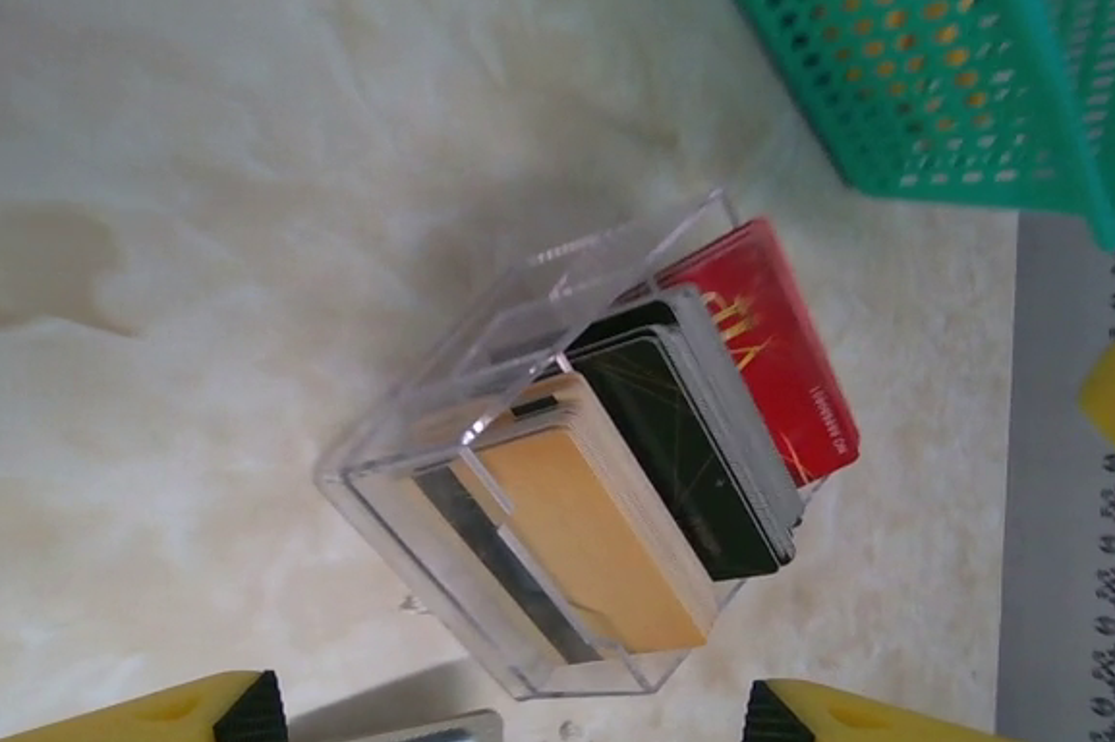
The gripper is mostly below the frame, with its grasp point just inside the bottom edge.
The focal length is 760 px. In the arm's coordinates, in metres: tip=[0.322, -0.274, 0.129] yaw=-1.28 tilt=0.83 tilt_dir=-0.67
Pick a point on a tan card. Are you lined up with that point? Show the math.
Tan card: pixel (594, 530)
Going straight down, the gripper lands at: (190, 573)
Offset right in the picture: about 0.083 m
Offset up in the picture: about 0.009 m
Picture right, in the arm's axes = (cos(yaw), sin(yaw)) = (cos(-1.28), sin(-1.28)) = (0.287, -0.958)
Picture up, in the arm's axes = (-sin(yaw), cos(yaw)) = (0.958, 0.287)
Move = offset right * picture right + offset up * picture up = 0.083 * (0.287, -0.958) + 0.009 * (0.958, 0.287) = (0.032, -0.077) m
Target = tip + move = (0.322, -0.274) + (0.032, -0.077) = (0.354, -0.351) m
Distance to move = sqrt(0.032^2 + (-0.077)^2) = 0.083 m
Lined up (within 0.02 m)? 0.083 >= 0.02, so no
